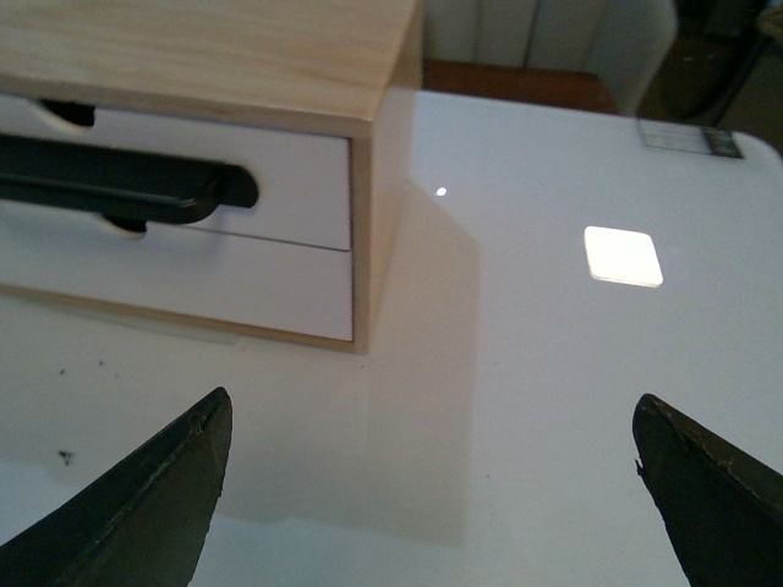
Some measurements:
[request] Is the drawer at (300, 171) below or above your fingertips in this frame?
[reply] above
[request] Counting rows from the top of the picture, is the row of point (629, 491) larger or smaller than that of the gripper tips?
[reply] larger
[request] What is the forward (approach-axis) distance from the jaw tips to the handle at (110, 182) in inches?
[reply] approx. 7 inches
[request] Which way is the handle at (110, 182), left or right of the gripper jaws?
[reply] left
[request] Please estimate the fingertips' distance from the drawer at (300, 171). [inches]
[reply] approx. 8 inches
